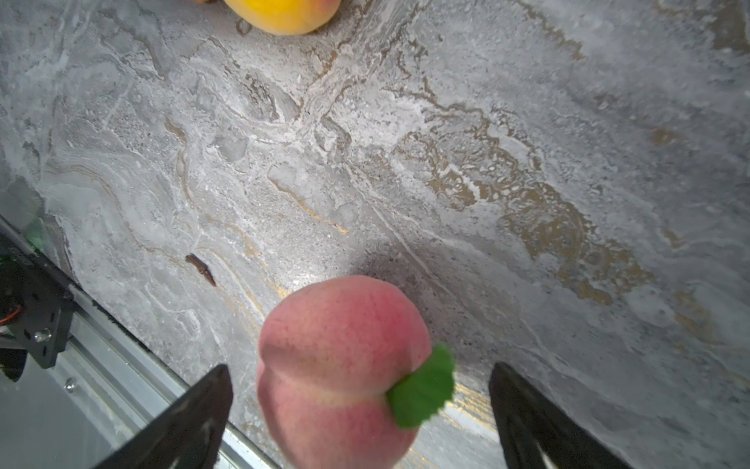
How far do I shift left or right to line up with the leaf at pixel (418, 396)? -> I'd say 0.6 inches right.
